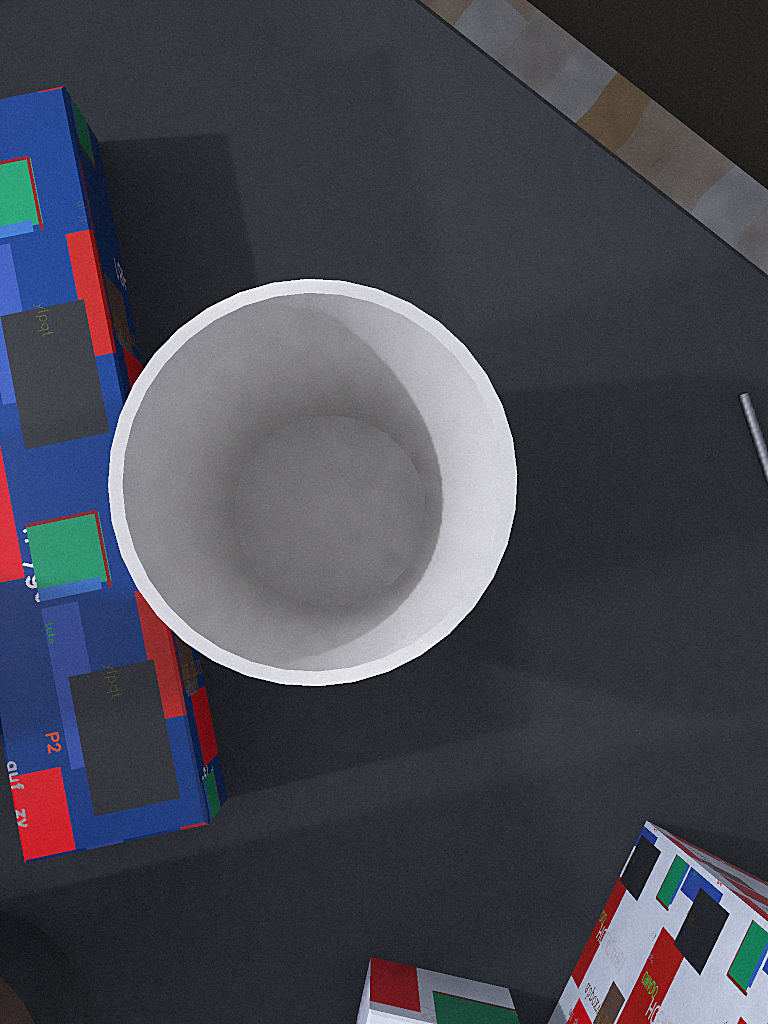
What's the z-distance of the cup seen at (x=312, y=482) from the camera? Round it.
0.34 m.
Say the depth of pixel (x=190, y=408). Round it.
0.28 m.
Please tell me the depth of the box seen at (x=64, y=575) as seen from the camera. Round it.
0.30 m.
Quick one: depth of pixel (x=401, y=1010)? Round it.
0.30 m.
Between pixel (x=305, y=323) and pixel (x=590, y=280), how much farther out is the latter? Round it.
0.08 m.
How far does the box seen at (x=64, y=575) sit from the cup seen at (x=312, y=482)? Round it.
0.07 m.
